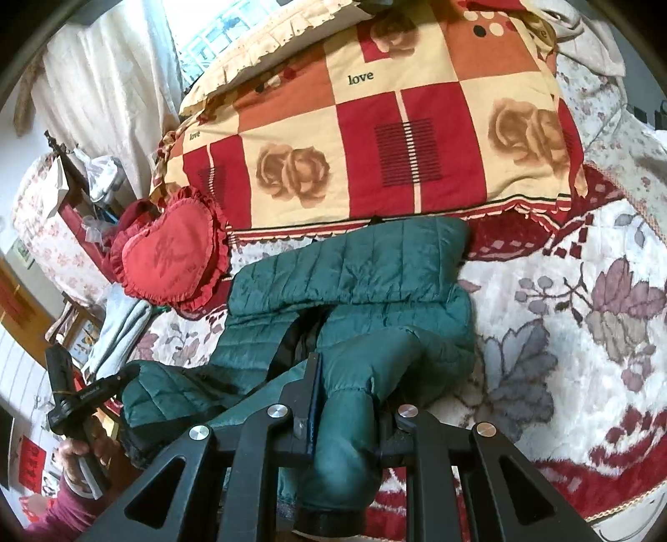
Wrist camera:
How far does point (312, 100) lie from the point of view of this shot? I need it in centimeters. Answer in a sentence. Point (312, 100) appears at a camera distance of 44.1 cm.
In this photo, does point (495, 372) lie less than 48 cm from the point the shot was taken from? yes
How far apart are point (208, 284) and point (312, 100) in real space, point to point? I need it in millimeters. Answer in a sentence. The segment joining point (208, 284) and point (312, 100) has a length of 579 mm.
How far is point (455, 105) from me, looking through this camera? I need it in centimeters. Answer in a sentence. The depth of point (455, 105) is 35.4 cm.
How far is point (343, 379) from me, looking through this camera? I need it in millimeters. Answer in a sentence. Measured from the camera, point (343, 379) is 96 mm away.
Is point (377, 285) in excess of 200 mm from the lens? yes
